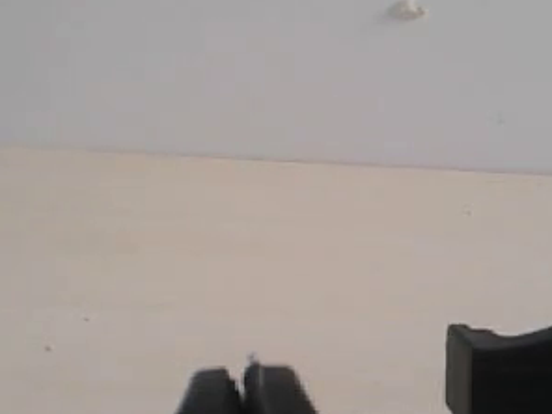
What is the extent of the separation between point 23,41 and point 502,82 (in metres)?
0.35

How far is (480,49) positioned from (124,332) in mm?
345

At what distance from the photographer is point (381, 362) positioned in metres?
0.49

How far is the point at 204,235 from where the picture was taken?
1.968ft

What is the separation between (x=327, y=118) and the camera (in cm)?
70.1

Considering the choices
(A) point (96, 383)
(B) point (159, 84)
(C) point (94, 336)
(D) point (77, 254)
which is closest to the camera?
(A) point (96, 383)

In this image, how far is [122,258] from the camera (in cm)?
56.5

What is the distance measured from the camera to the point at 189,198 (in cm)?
64.5

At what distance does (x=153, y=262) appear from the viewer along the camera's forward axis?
56.3 cm

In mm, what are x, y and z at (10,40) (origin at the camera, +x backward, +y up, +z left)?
(-662, 122, 194)

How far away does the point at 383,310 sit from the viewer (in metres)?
0.53

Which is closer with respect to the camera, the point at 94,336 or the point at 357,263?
the point at 94,336

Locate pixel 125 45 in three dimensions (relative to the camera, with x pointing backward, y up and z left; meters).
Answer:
(-0.666, 0.118, 0.110)

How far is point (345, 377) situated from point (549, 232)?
0.773 feet

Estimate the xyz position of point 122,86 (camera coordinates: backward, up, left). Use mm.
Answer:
(-683, 91, 116)

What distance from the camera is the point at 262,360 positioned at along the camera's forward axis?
48.3 cm

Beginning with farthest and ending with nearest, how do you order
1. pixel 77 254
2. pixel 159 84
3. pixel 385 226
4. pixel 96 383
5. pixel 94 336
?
pixel 159 84
pixel 385 226
pixel 77 254
pixel 94 336
pixel 96 383

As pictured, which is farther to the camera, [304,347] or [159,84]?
[159,84]

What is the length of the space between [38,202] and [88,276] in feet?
0.35

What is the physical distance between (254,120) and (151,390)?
296 millimetres

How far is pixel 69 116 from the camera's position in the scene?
69.5 cm

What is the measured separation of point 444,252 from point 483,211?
7.4 cm

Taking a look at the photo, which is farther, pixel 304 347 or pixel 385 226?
pixel 385 226
